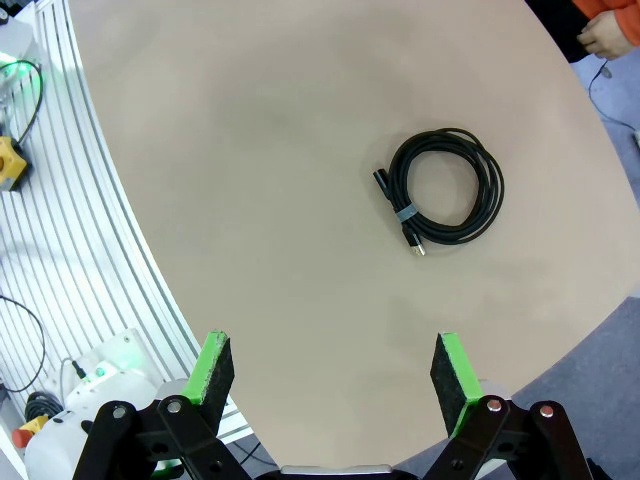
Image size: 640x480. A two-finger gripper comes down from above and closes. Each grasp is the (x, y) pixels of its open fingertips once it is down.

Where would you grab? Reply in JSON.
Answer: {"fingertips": [[463, 177], [498, 160]]}

